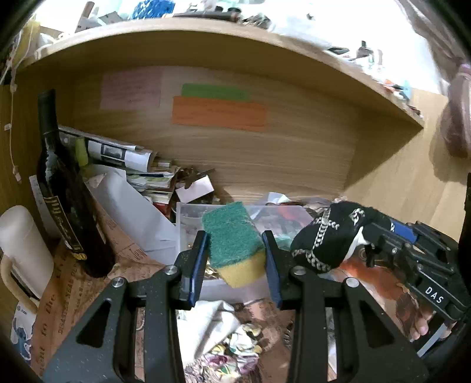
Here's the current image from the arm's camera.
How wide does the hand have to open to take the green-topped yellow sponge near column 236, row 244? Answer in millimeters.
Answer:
It measures about 32 millimeters.
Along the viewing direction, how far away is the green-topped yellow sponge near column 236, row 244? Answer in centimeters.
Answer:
Close to 10.0 centimeters.
